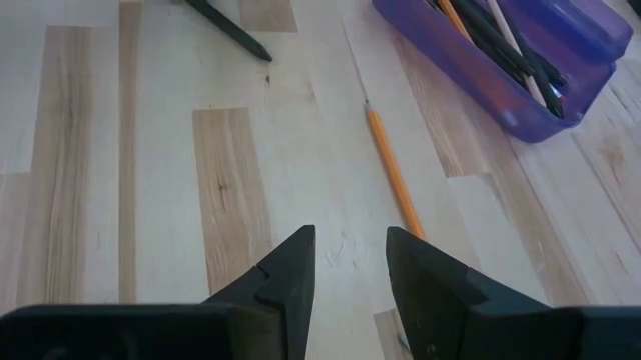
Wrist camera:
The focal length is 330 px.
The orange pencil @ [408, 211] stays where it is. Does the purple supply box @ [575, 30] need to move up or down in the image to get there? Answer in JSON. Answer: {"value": "down"}
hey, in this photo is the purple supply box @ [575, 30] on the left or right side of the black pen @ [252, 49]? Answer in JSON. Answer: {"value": "right"}
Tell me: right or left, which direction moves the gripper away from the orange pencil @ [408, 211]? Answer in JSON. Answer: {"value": "left"}
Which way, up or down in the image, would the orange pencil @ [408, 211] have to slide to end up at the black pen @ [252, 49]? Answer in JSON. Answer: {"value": "up"}
